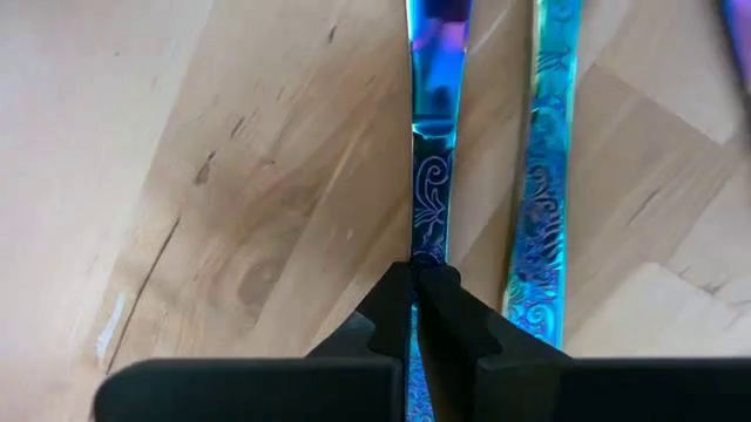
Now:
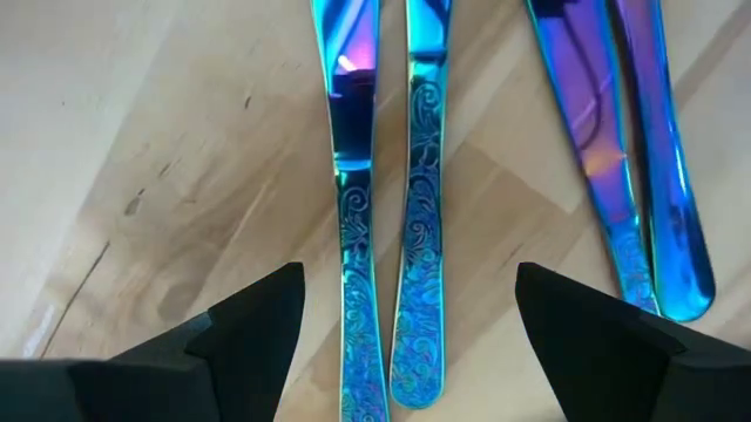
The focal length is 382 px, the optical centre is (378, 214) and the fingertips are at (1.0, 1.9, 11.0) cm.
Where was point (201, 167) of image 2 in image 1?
[281, 118]
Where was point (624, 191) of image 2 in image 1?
out of view
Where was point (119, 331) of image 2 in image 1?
[197, 319]
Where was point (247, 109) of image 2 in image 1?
[331, 42]
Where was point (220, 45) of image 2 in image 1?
out of view
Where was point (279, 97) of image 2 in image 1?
[370, 24]
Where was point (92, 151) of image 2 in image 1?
[153, 110]
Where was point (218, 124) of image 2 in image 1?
[299, 64]
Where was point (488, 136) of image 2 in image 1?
[624, 55]
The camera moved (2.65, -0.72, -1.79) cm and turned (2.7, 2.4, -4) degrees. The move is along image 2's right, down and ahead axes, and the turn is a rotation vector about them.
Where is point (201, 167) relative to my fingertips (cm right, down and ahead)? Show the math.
Match in image 1: (281, 118)
Lens distortion: small
With the camera's turn undone = (281, 118) rotated by (-2.7, -2.4, 4) degrees = (271, 129)
Parallax in x = 271 - 201 = 70 px
Pixels from centre = 271 - 378 = -107 px
Depth = (focal length * move right - pixels from centre * move ahead) / parallax = (382 * 2.65 - (-107) * (-1.79)) / 70 = (1012.3 - 191.53) / 70 = 820.77 / 70 = 11.7 cm
Right of the camera = (x - centre x) * depth / focal length = (201 - 378) * 11.7 / 382 = -5.4 cm
Down from the camera = (y - centre y) * depth / focal length = (167 - 214) * 11.7 / 382 = -1.4 cm
From the fingertips = (right, down, depth) - fingertips = (-5.4, -1.4, 11.7) - (1.0, 1.9, 11.0) = (-6.4, -3.3, 0.7) cm
Would the fingertips close on that exact spot? no
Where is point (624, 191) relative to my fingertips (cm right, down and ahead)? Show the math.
Match in image 1: out of view, so can't triangulate
Estimated depth: about 11.9 cm
Right of the camera = (x - centre x) * depth / focal length = (624 - 378) * 11.9 / 382 = 7.7 cm
Down from the camera = (y - centre y) * depth / focal length = (191 - 214) * 11.9 / 382 = -0.7 cm
From the fingertips = (right, down, depth) - fingertips = (7.7, -0.7, 11.9) - (1.0, 1.9, 11.0) = (6.7, -2.6, 0.9) cm
Would the fingertips close on that exact spot? no
